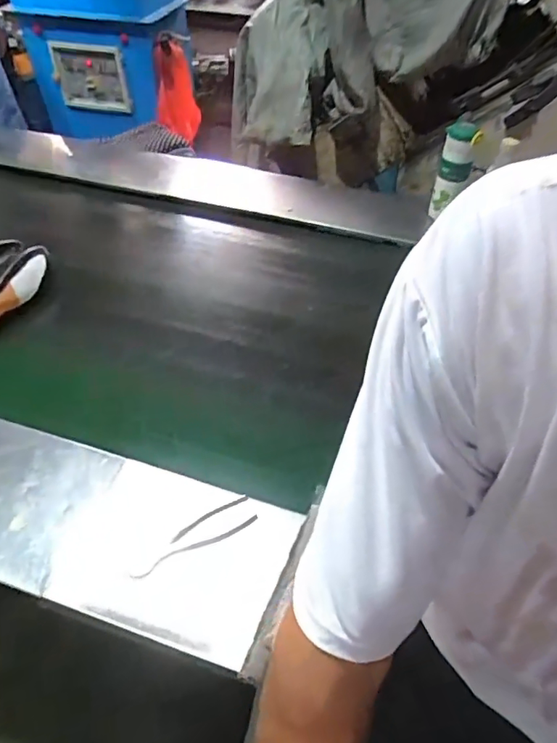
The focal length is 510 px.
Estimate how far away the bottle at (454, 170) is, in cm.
125.6
